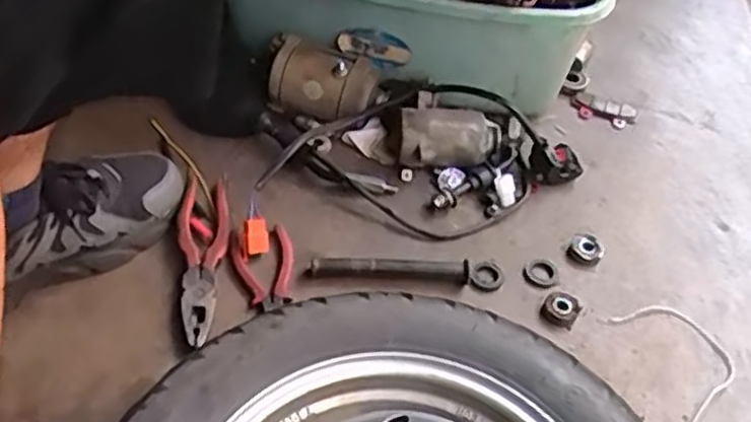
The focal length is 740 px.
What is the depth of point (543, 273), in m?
0.691
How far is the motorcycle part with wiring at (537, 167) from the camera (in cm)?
75.5
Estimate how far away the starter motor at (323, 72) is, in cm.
79.0
